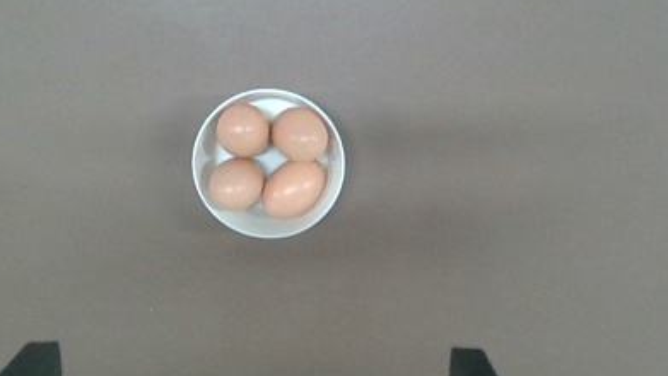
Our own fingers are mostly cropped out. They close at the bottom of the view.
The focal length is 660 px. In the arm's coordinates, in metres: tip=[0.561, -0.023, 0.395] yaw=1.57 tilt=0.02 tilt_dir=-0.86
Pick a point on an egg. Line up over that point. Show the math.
Egg: pixel (294, 187)
Spot straight below the gripper: (292, 143)
Error right in the picture ≈ 0.001 m
Error up in the picture ≈ -0.032 m
Picture right, in the arm's axes = (cos(yaw), sin(yaw)) = (cos(1.57), sin(1.57)) = (0.001, 1.000)
Picture up, in the arm's axes = (-sin(yaw), cos(yaw)) = (-1.000, 0.001)
Move = error right × picture right + error up × picture up = 0.001 × (0.001, 1.000) + (-0.032) × (-1.000, 0.001) = (0.032, 0.001) m
Target = tip + move = (0.561, -0.023) + (0.032, 0.001) = (0.593, -0.022) m
Distance to move = √(0.032² + 0.001²) = 0.032 m
Already lined up (within 0.02 m)? 0.032 ≥ 0.02, so no
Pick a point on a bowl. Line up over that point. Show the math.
Bowl: pixel (257, 223)
Spot straight below the gripper: (292, 143)
Error right in the picture ≈ -0.030 m
Error up in the picture ≈ -0.066 m
Picture right, in the arm's axes = (cos(yaw), sin(yaw)) = (cos(1.57), sin(1.57)) = (0.001, 1.000)
Picture up, in the arm's axes = (-sin(yaw), cos(yaw)) = (-1.000, 0.001)
Move = error right × picture right + error up × picture up = -0.030 × (0.001, 1.000) + (-0.066) × (-1.000, 0.001) = (0.066, -0.030) m
Target = tip + move = (0.561, -0.023) + (0.066, -0.030) = (0.627, -0.053) m
Distance to move = √(0.066² + (-0.030)²) = 0.072 m
Already lined up (within 0.02 m)? 0.072 ≥ 0.02, so no
